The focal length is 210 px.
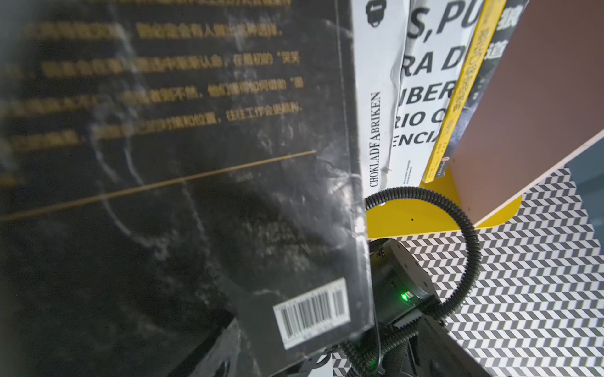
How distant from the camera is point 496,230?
0.73 metres

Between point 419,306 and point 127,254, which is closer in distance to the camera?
point 127,254

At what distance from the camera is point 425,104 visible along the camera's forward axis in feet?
0.55

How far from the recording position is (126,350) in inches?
3.27

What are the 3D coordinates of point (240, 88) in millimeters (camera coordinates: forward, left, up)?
(73, 26, 36)

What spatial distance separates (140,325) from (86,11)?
93 millimetres

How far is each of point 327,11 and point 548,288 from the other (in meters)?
0.99

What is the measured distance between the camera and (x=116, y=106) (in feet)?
0.20

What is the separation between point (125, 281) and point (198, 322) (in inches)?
1.31

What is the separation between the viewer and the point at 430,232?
0.50 m

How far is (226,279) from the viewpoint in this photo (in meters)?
0.09

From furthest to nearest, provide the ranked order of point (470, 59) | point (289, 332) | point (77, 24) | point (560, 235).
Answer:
point (560, 235), point (470, 59), point (289, 332), point (77, 24)

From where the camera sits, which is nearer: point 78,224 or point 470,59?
point 78,224

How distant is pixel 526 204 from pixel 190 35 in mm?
1021

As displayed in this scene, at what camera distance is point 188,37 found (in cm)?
6.4

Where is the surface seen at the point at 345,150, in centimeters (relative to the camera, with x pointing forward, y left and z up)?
(9.7, -1.3, 2.1)

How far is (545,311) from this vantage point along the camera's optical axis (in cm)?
64.9

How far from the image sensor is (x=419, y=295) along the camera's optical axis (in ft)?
0.59

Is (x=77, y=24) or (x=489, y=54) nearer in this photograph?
(x=77, y=24)

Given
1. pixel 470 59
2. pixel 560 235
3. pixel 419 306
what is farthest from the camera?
pixel 560 235

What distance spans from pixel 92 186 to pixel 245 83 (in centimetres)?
6.2

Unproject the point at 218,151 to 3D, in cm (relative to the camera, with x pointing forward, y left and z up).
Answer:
(7.5, 3.5, 1.6)

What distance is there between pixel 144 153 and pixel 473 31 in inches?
7.13
